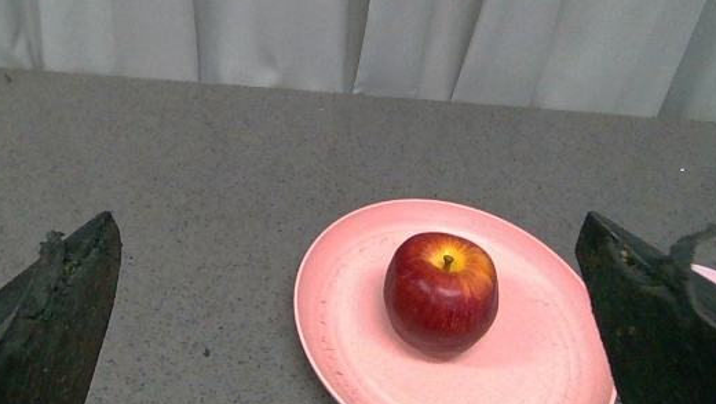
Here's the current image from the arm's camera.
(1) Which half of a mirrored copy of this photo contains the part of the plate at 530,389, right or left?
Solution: left
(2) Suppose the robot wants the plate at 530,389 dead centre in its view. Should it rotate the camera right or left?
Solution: right
